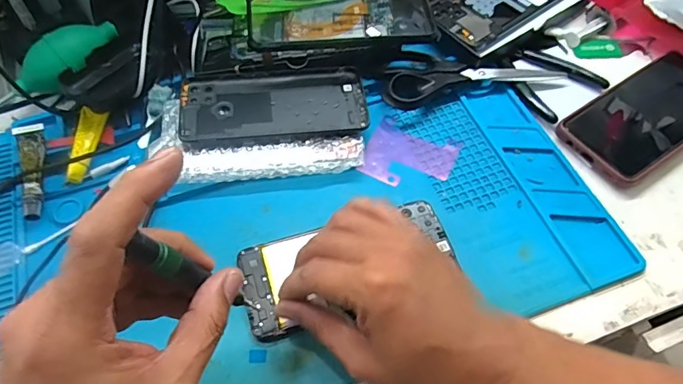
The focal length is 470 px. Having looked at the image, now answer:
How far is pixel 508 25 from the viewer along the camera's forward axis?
49.6 cm

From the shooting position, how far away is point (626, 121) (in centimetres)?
83.5

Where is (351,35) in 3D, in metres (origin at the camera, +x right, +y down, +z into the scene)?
(0.009, -0.142, 0.433)

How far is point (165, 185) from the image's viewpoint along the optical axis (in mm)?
204

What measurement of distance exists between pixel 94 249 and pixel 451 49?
392 millimetres

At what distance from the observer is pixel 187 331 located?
22.8 cm

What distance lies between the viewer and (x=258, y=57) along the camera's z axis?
1.428 ft

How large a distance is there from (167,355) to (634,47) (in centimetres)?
52.0

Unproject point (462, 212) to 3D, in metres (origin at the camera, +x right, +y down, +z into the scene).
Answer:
(0.099, 0.017, 0.394)

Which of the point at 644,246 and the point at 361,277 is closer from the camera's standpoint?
the point at 361,277

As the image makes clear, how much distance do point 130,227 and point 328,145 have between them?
23.3 centimetres

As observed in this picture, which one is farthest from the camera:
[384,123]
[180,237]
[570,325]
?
[384,123]

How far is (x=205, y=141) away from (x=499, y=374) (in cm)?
28.0

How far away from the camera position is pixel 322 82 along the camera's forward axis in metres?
0.447

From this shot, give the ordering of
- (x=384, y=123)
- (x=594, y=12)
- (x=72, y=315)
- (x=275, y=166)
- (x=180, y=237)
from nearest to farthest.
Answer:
(x=72, y=315) < (x=180, y=237) < (x=275, y=166) < (x=384, y=123) < (x=594, y=12)

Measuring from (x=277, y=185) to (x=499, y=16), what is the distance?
0.298 m

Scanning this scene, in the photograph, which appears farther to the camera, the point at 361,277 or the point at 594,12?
the point at 594,12

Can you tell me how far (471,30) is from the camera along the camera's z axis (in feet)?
1.576

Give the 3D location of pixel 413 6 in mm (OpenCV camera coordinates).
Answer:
(71, -186, 481)

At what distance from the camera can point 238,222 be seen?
38.2cm

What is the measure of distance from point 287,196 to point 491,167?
0.178 meters

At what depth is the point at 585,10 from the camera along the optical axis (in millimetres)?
519
